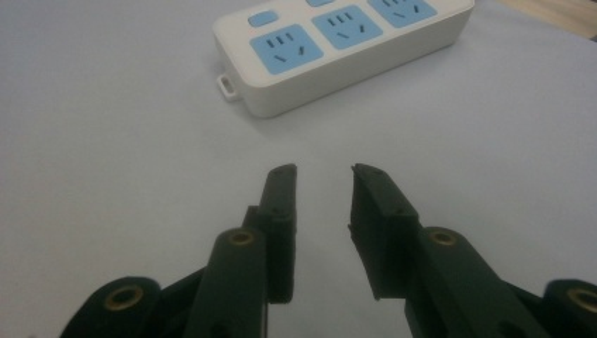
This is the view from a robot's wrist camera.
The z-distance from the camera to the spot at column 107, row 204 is 0.17 meters.
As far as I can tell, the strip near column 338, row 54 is 0.18 meters from the camera.
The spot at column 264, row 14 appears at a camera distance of 0.20 meters.
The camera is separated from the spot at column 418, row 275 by 0.07 meters.
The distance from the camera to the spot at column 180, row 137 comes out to 0.19 meters.
